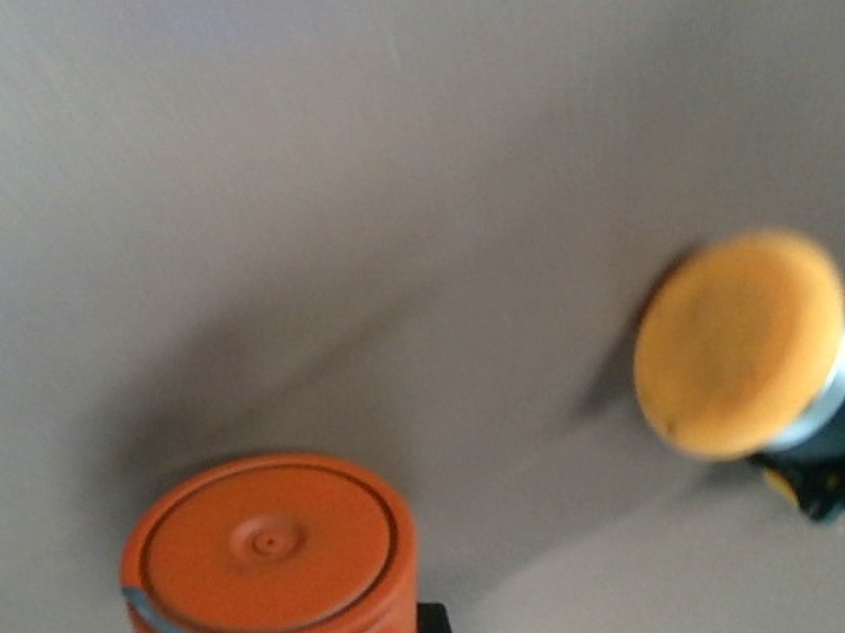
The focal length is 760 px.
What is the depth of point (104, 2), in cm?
11.1
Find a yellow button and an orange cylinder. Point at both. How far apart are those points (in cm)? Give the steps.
Yellow button: pixel (740, 334), depth ≈ 12.9 cm
Orange cylinder: pixel (269, 573), depth ≈ 11.3 cm
Offset across the image ≈ 8.7 cm
Depth offset = 12.9 - 11.3 = 1.6 cm
Distance = √(offset across the image² + depth offset²) = √(8.7² + 1.6²) = 8.8 cm
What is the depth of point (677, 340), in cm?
13.8
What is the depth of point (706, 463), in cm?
16.2
